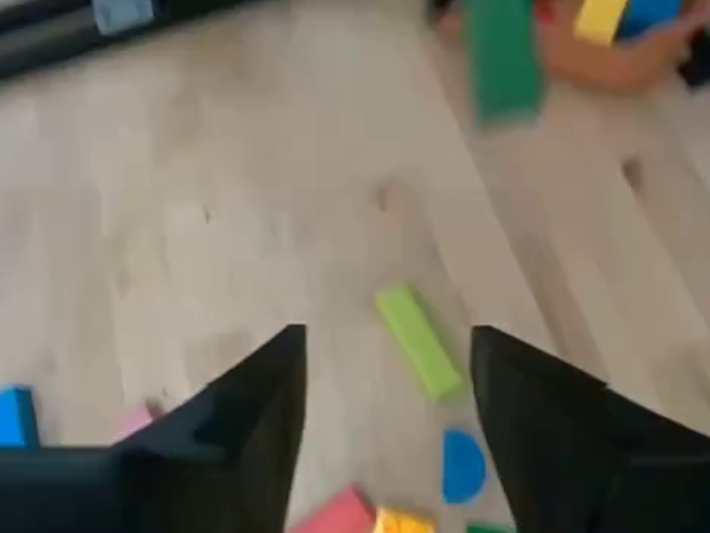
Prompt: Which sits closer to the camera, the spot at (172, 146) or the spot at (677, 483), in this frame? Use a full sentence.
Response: Between the spot at (172, 146) and the spot at (677, 483), the lens is nearest to the spot at (677, 483).

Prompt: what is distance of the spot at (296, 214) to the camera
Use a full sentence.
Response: By my estimate, the spot at (296, 214) is 0.363m from the camera.

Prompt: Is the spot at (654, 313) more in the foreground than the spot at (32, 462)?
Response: No.

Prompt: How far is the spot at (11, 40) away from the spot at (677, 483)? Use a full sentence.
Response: The vector from the spot at (11, 40) to the spot at (677, 483) has a length of 0.571m.

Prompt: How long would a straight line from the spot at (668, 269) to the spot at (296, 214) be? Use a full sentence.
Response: The 3D distance between the spot at (668, 269) and the spot at (296, 214) comes to 0.254m.

